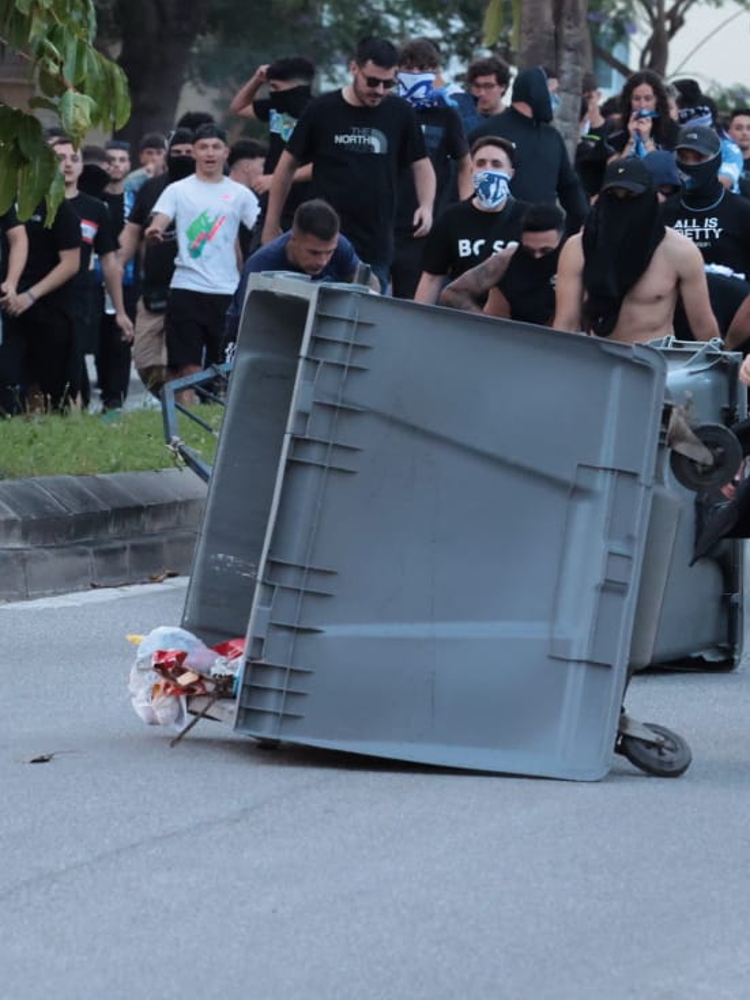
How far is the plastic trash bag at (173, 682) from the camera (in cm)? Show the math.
Endpoints: (127, 674), (232, 674)
True size ~ 29.8 cm
Size in pixels = 232 - 127 = 105 px
Focal length ~ 5600 px
Distance from the camera = focal length * true size / size in pixels = 5600 * 29.8 / 105 = 1589.3 cm
